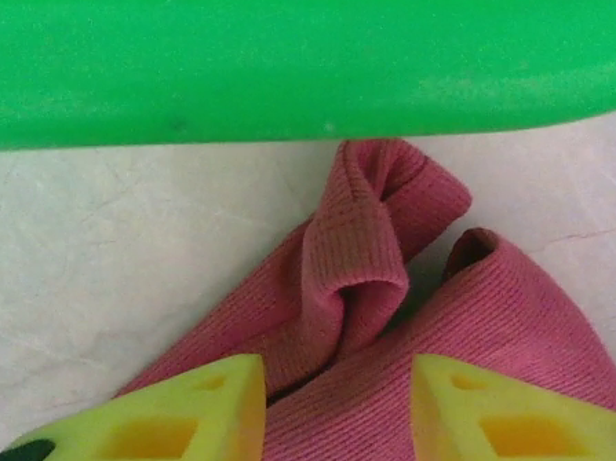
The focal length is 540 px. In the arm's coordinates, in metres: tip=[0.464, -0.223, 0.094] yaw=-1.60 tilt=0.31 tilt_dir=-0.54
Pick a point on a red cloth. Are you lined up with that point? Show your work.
Red cloth: at (370, 247)
Spot straight below the gripper: (313, 303)
Offset right in the image ≈ 0.013 m
Offset up in the image ≈ 0.014 m
Image right, in the arm's axes = (cos(yaw), sin(yaw)) = (cos(-1.60), sin(-1.60)) = (-0.029, -1.000)
Image up, in the arm's axes = (-sin(yaw), cos(yaw)) = (1.000, -0.029)
Move = offset right * image right + offset up * image up = 0.013 * (-0.029, -1.000) + 0.014 * (1.000, -0.029) = (0.014, -0.013) m
Target = tip + move = (0.464, -0.223) + (0.014, -0.013) = (0.478, -0.236) m
Distance to move = sqrt(0.014^2 + (-0.013)^2) = 0.019 m
Lined up (within 0.02 m)? 0.019 < 0.02, so yes
